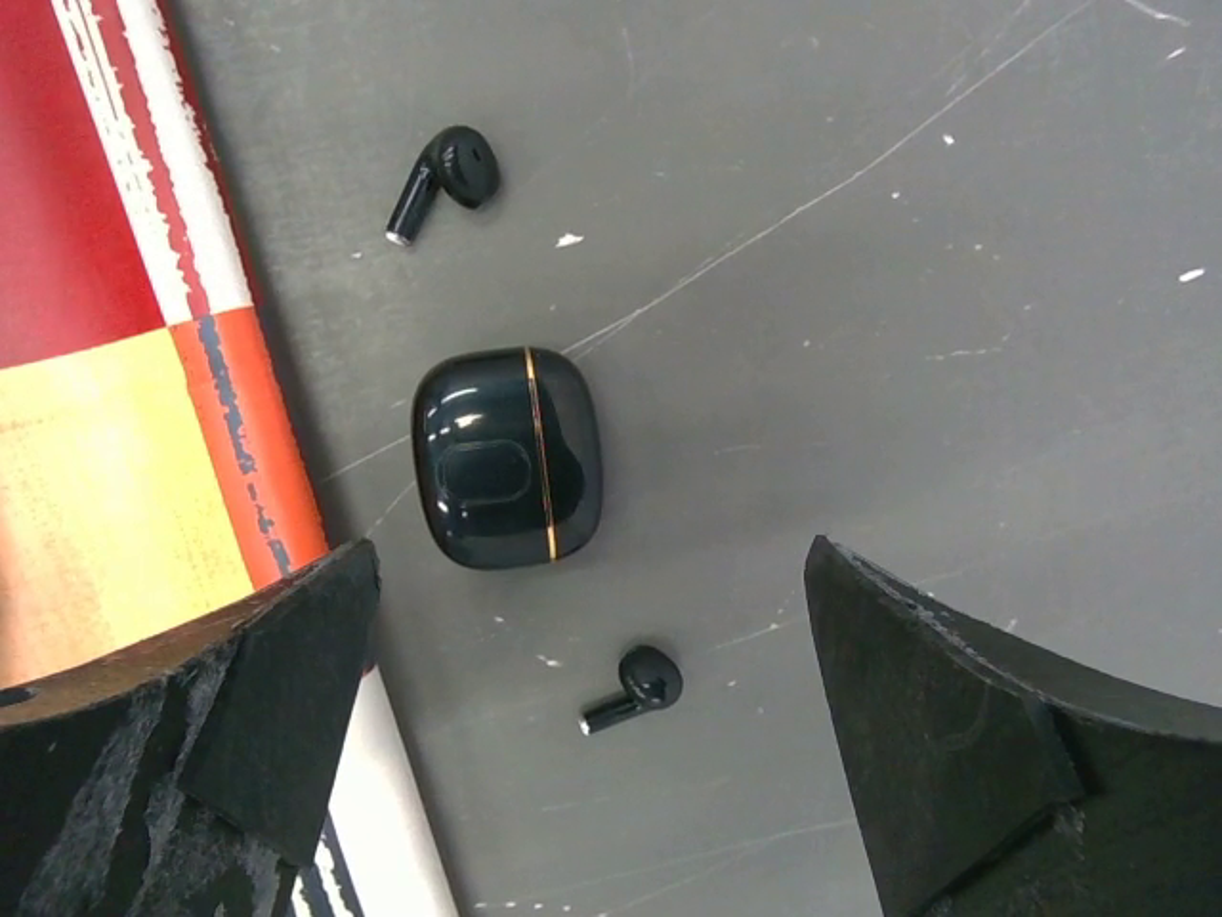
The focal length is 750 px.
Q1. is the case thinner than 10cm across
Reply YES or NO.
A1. YES.

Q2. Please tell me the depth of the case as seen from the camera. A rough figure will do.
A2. I'd estimate 17cm.

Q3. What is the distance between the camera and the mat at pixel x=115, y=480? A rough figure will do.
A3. I'd estimate 18cm.

